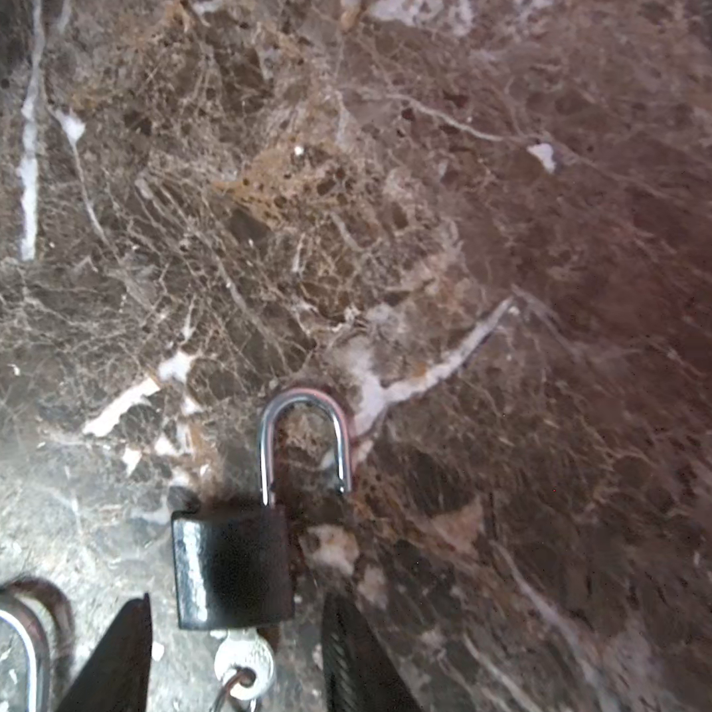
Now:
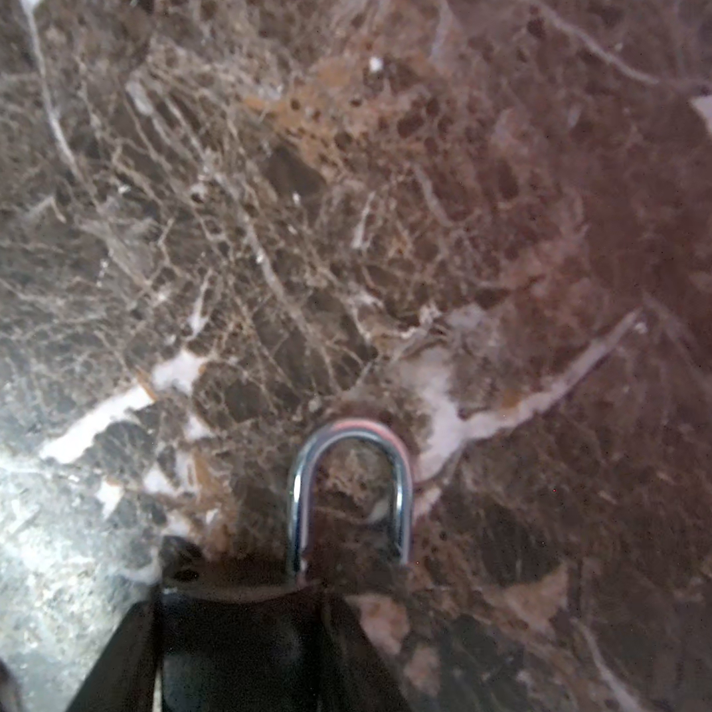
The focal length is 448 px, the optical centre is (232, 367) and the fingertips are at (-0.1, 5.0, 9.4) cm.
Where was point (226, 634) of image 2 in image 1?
[220, 545]
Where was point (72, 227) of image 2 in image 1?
[102, 275]
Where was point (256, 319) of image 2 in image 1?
[228, 326]
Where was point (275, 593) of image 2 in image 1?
[253, 515]
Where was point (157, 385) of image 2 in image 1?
[162, 377]
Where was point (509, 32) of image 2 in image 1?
[389, 119]
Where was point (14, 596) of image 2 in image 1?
[66, 536]
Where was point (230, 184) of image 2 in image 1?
[205, 237]
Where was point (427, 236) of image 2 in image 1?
[344, 259]
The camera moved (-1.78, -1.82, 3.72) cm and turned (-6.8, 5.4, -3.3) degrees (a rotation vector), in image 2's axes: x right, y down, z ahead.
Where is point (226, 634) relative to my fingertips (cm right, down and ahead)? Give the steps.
In image 1: (220, 545)
Lens distortion: small
Without the rotation = (220, 545) rotated by (6.8, -5.4, 3.3) degrees = (170, 485)
Disparity in y = 485 - 634 = -149 px
Pixels from centre = 485 - 367 = 118 px
Depth = (focal length × move down - pixels from centre × move ahead) / disparity = (448 × (-1.82) - 118 × 3.72) / (-149) = (-815.36 - 438.96) / (-149) = -1254.32 / (-149) = 8.4 cm
Right of the camera ≈ -0.1 cm
Down from the camera ≈ 4.7 cm
Offset = (right, down, depth) - fingertips = (-0.1, 4.7, 8.4) - (-0.1, 5.0, 9.4) = (0.0, -0.3, -1.0) cm
Between the fingers? yes
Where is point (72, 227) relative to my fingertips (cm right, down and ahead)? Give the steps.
In image 1: (102, 275)
Lens distortion: small
Without the rotation = (102, 275) rotated by (6.8, -5.4, 3.3) degrees = (57, 205)
Disparity in y = 205 - 227 = -22 px
Pixels from centre = 205 - 367 = -162 px
Depth = (focal length × move down - pixels from centre × move ahead) / disparity = (448 × (-1.82) - (-162) × 3.72) / (-22) = (-815.36 - (-602.64)) / (-22) = -212.72 / (-22) = 9.7 cm
Right of the camera ≈ -3.5 cm
Down from the camera ≈ -2.8 cm
Offset = (right, down, depth) - fingertips = (-3.5, -2.8, 9.7) - (-0.1, 5.0, 9.4) = (-3.4, -7.8, 0.3) cm
Between the fingers? no
